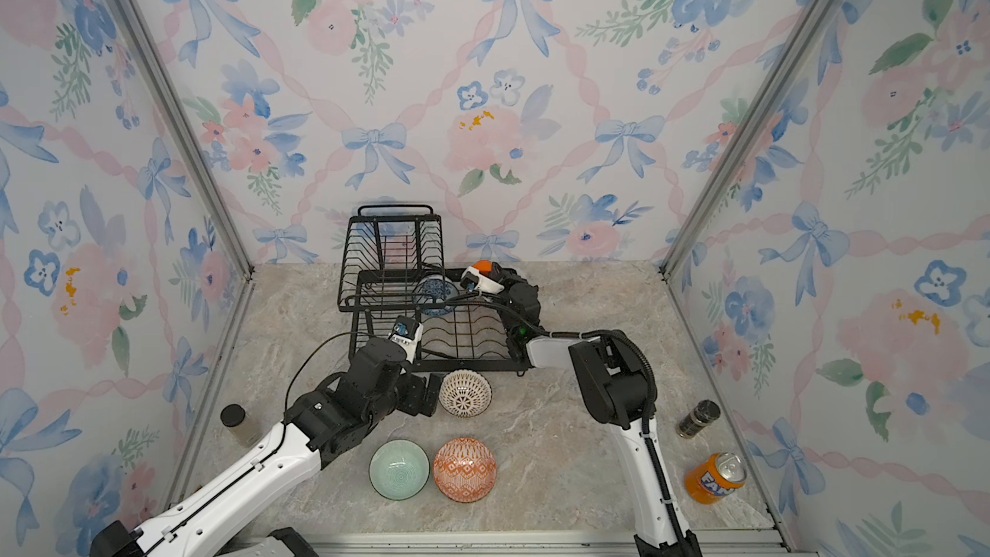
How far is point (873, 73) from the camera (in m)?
0.69
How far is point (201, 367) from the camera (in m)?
1.05
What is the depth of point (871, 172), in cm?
69.3
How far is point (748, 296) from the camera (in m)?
0.97
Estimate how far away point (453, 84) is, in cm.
89.7
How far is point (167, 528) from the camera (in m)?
0.42
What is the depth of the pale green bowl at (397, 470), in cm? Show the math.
Physical size: about 11.3 cm
Edges: (375, 492), (419, 448)
Size in pixels = sqrt((419 - 375)^2 + (492 - 448)^2) = 62 px
Focal length: about 440 px
Depth = focal length * physical size / size in pixels = 440 * 11.3 / 62 = 80.2 cm
